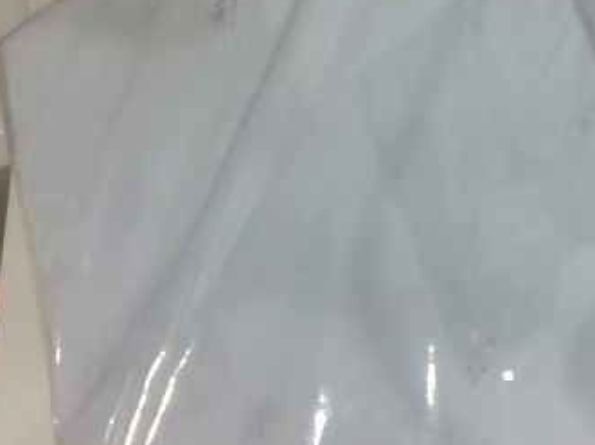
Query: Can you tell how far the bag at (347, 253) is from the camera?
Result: The depth is 0.26 m.
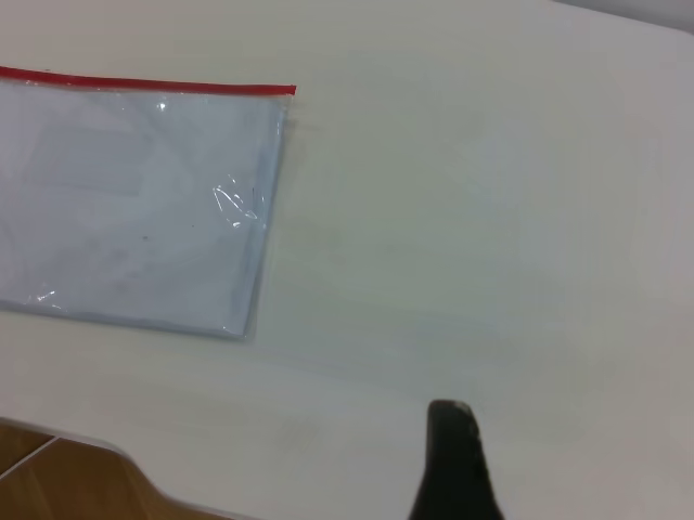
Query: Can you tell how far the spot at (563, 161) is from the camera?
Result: The depth is 0.60 m.
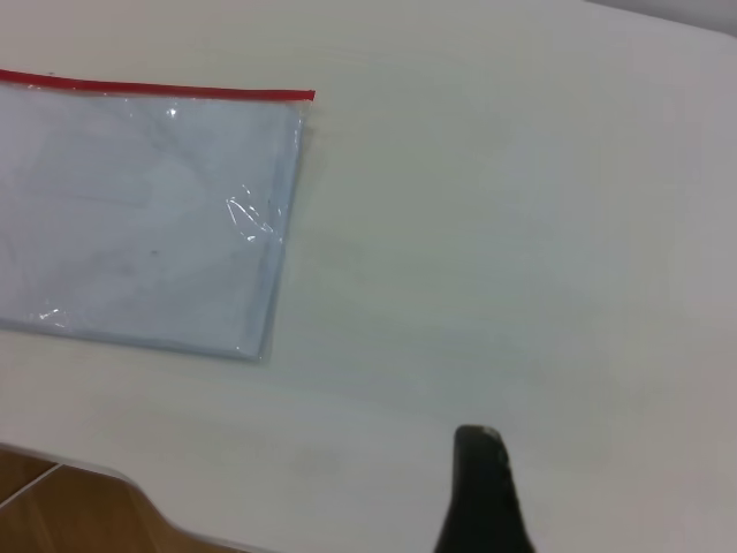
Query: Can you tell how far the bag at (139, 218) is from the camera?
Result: The depth is 0.54 m.
